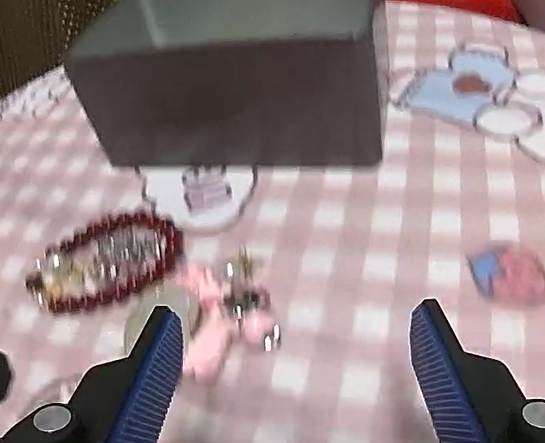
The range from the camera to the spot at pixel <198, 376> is 17.6 cm.
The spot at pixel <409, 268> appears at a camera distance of 19.1 cm.
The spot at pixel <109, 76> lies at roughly 21.9 cm from the camera.
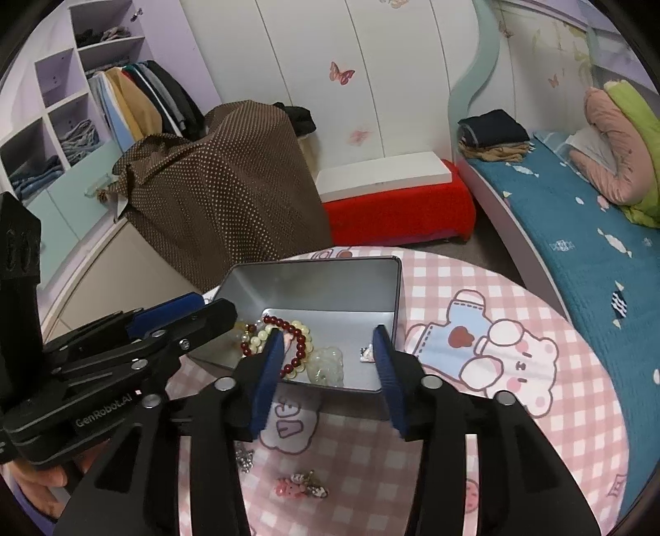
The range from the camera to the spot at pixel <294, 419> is 17.5 cm.
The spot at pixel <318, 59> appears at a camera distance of 90.4 cm.
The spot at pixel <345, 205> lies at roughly 109.5 cm from the camera.
